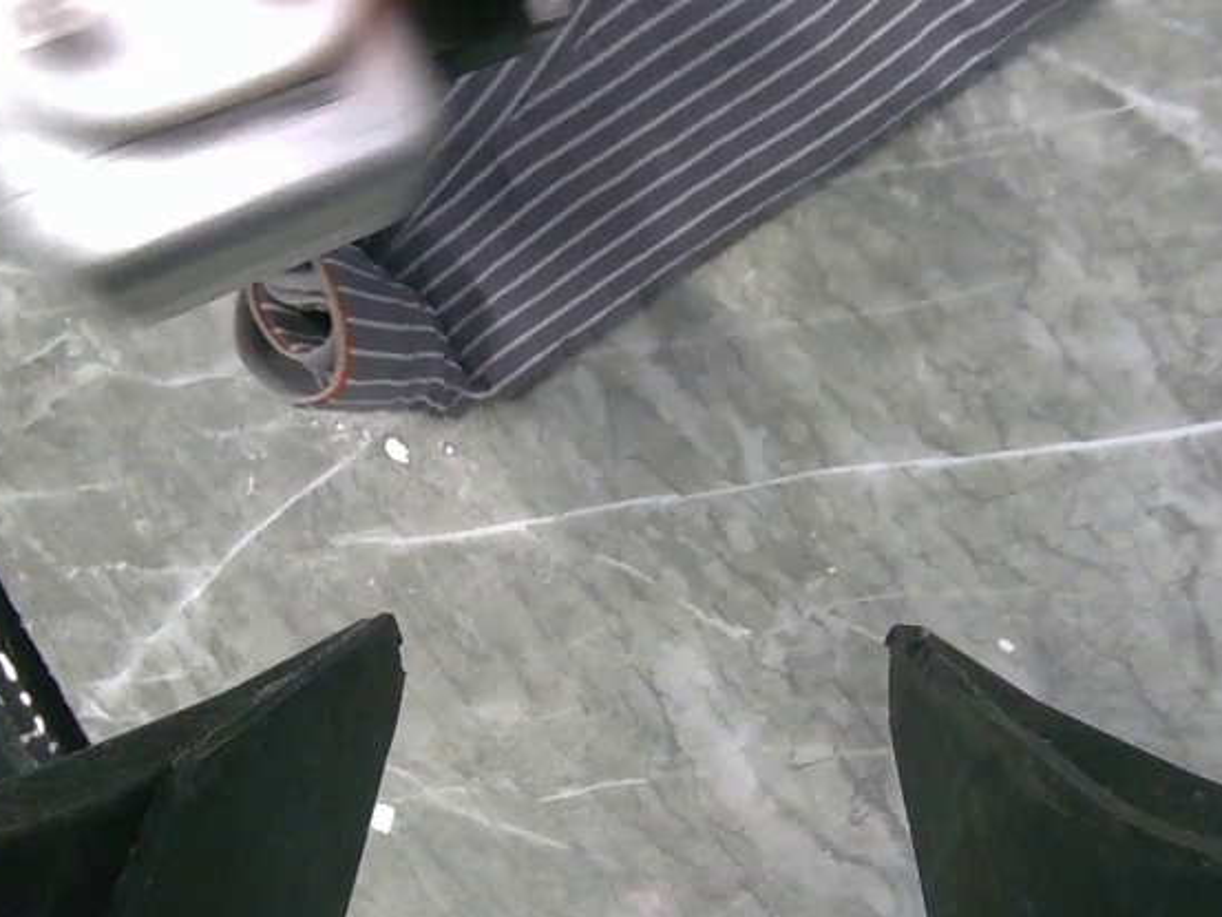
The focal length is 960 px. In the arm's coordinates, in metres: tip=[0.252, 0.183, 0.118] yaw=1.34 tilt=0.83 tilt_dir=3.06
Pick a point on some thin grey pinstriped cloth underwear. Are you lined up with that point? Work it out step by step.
Thin grey pinstriped cloth underwear: pixel (679, 111)
Where the gripper would land if it went straight down: (720, 573)
Offset right in the picture ≈ -0.010 m
Offset up in the picture ≈ 0.119 m
Picture right, in the arm's axes = (cos(yaw), sin(yaw)) = (cos(1.34), sin(1.34)) = (0.229, 0.973)
Picture up, in the arm's axes = (-sin(yaw), cos(yaw)) = (-0.973, 0.229)
Move = offset right · picture right + offset up · picture up = -0.010 · (0.229, 0.973) + 0.119 · (-0.973, 0.229) = (-0.118, 0.018) m
New position = tip + move = (0.252, 0.183) + (-0.118, 0.018) = (0.134, 0.201) m
Length of the move = √((-0.118)² + 0.018²) = 0.119 m
Lined up (within 0.02 m)? 0.119 ≥ 0.02, so no
